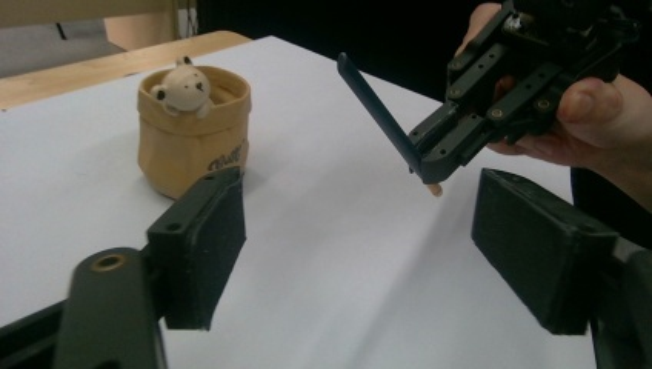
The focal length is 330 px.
nearer of the surface at [97, 119] and the surface at [126, 345] = the surface at [126, 345]
the surface at [94, 136] depth value = 292 millimeters
d_depth(the surface at [137, 239], the surface at [154, 243]) = 154 millimeters
